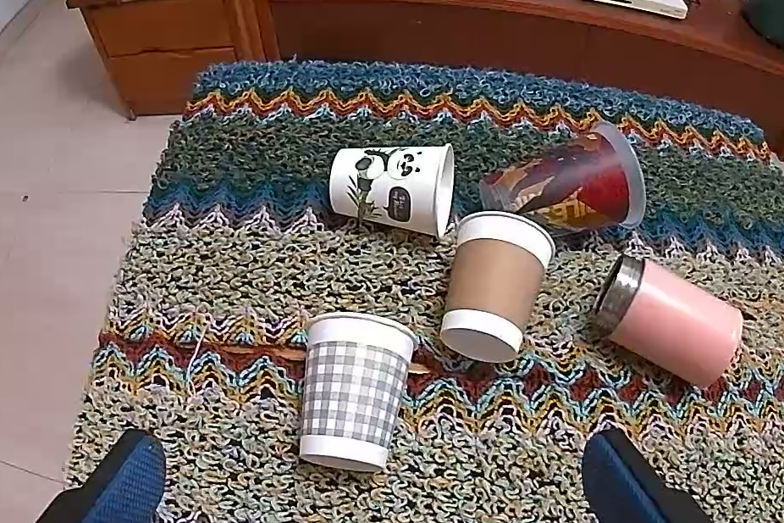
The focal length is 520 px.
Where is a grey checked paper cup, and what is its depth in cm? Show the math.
Position in the image: (359, 358)
Opposite edges: (334, 467), (366, 315)
Apparent span = sqrt((366 - 334)^2 + (467 - 315)^2) = 155 px
Physical span: about 9.2 cm
Depth = focal length * physical span / apparent span = 520 * 9.2 / 155 = 30.9 cm
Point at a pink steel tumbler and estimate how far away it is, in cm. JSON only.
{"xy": [651, 312], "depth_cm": 31.7}
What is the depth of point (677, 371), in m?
0.33
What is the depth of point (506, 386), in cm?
35.1
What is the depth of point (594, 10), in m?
1.11
